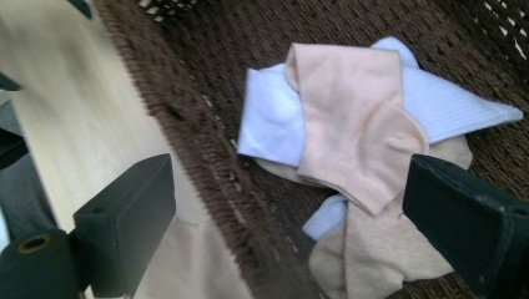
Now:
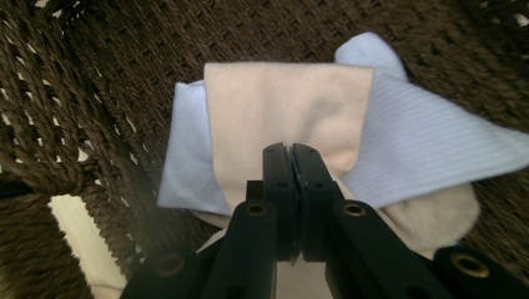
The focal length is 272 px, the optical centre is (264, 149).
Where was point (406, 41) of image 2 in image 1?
[418, 44]
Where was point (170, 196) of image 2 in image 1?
[247, 146]
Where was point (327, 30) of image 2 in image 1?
[359, 35]
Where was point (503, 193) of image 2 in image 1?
[492, 153]
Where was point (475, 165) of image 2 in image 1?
[470, 121]
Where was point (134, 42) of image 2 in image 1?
[212, 41]
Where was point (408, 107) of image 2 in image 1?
[422, 85]
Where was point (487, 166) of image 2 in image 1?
[477, 122]
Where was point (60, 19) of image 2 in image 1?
[159, 23]
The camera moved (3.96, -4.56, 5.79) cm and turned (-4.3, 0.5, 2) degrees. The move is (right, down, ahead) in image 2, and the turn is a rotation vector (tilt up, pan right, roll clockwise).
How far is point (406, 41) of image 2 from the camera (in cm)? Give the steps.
Match in image 1: (418, 44)
Lens distortion: small
Without the rotation = (418, 44) rotated by (4.3, -0.5, -2) degrees = (416, 15)
Disparity in y = 15 - 41 = -26 px
Pixels from centre = 15 - 149 = -134 px
Depth = (focal length × move down - pixels from centre × move ahead) / disparity = (272 × (-4.56) - (-134) × 5.79) / (-26) = (-1240.32 - (-775.86)) / (-26) = -464.46 / (-26) = 17.9 cm
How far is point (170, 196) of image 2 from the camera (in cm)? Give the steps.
Match in image 1: (247, 146)
Lens distortion: small
Without the rotation = (247, 146) rotated by (4.3, -0.5, -2) degrees = (244, 126)
Disparity in x = 244 - 170 = 74 px
Pixels from centre = 244 - 264 = -20 px
Depth = (focal length × move right - pixels from centre × move ahead) / disparity = (272 × 3.96 - (-20) × 5.79) / 74 = (1077.12 - (-115.8)) / 74 = 1192.92 / 74 = 16.1 cm
